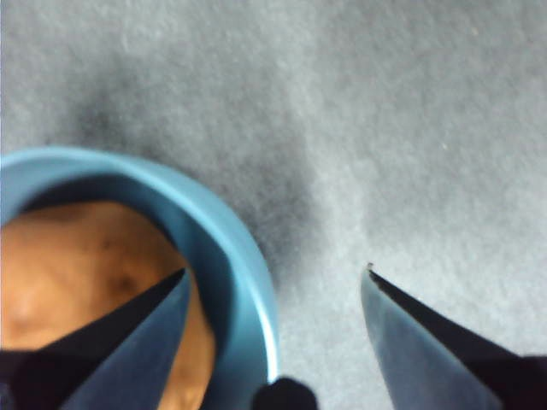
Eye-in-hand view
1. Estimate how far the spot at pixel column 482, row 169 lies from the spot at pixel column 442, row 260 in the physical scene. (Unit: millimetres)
~38 millimetres
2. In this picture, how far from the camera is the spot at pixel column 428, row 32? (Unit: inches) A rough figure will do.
~5 inches
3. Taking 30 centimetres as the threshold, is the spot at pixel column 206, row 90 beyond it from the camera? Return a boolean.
false
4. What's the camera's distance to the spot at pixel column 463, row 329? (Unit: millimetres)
~93 millimetres
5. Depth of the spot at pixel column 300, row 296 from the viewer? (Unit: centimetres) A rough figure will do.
~17 centimetres
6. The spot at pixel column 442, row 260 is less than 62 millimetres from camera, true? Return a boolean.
false
